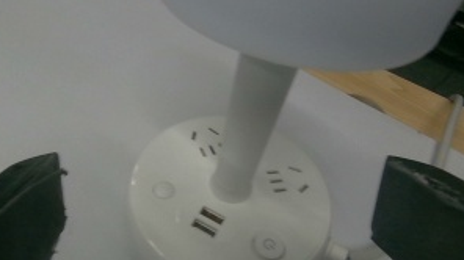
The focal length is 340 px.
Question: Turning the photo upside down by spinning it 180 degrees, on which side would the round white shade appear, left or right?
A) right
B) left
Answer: B)

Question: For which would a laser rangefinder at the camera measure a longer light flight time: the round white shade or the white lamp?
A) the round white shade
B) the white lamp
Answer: B)

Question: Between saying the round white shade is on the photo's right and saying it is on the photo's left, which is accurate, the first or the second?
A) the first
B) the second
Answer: A)

